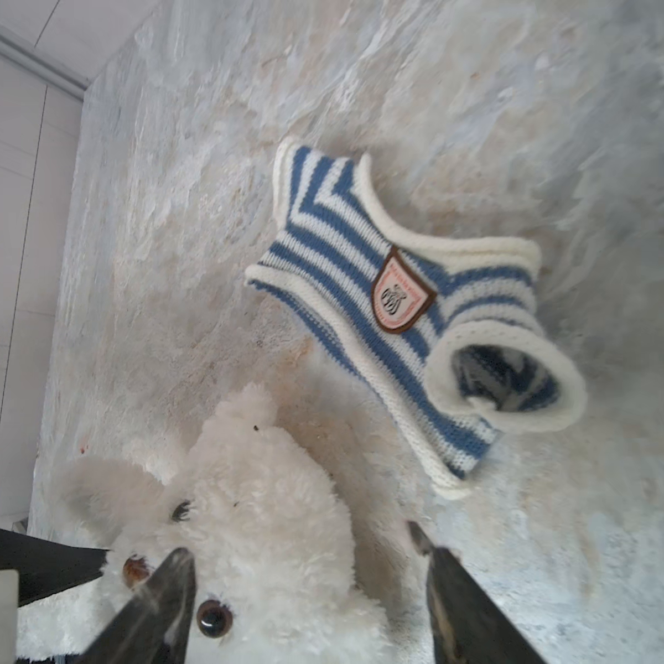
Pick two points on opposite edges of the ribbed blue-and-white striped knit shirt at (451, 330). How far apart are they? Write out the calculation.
Physical size ≈ 19.4 cm
Edges: (283, 144), (544, 432)
Size in pixels = sqrt((544 - 283)^2 + (432 - 144)^2) = 389 px
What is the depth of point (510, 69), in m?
0.18
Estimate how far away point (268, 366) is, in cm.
26.9
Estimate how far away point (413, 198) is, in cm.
20.5
